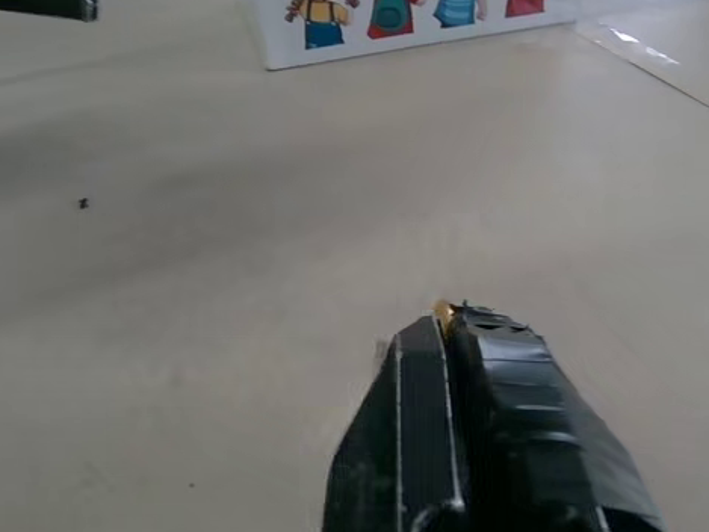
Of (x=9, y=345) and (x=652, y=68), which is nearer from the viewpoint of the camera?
(x=9, y=345)

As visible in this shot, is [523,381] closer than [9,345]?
Yes

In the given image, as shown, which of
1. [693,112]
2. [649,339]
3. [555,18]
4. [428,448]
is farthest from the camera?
[555,18]

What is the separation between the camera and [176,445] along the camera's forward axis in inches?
5.00

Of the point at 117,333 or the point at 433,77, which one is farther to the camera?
the point at 433,77

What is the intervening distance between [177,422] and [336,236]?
70 mm

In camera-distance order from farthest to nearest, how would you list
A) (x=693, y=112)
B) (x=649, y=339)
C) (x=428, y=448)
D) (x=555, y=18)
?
(x=555, y=18), (x=693, y=112), (x=649, y=339), (x=428, y=448)

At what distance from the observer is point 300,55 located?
10.28 inches

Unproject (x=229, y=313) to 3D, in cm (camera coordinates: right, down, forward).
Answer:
(-3.3, 1.2, 15.6)

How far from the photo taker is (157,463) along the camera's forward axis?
0.12 meters

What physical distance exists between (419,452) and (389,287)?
0.320 feet

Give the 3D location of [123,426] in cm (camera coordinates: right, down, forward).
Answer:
(-5.1, 3.5, 13.2)

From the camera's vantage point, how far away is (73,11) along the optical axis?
13.8cm

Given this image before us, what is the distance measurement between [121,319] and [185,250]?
0.03m

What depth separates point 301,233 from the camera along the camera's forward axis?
179 mm

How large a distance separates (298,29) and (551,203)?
0.14m

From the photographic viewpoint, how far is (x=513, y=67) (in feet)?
0.82

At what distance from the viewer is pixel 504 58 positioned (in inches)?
10.15

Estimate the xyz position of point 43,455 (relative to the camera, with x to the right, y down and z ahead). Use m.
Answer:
(-0.066, 0.040, 0.129)

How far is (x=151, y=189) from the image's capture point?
20.5cm

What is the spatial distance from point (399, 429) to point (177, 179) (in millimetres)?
166

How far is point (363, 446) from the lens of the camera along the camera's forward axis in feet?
0.21

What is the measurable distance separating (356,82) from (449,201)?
91 millimetres
